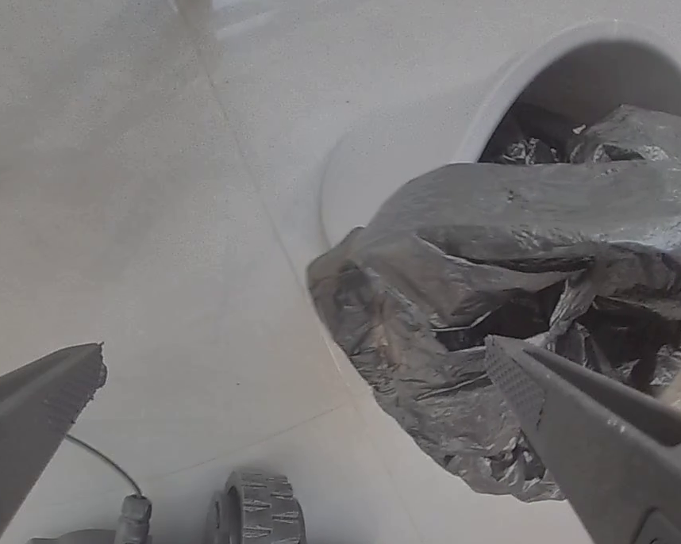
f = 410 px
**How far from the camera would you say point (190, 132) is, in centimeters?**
32.5 cm

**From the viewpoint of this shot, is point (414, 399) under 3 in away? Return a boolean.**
false

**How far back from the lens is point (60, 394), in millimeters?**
80 mm

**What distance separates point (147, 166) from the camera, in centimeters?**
32.3 cm

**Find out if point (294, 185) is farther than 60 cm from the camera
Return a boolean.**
false

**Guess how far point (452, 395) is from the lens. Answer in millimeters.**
163 mm

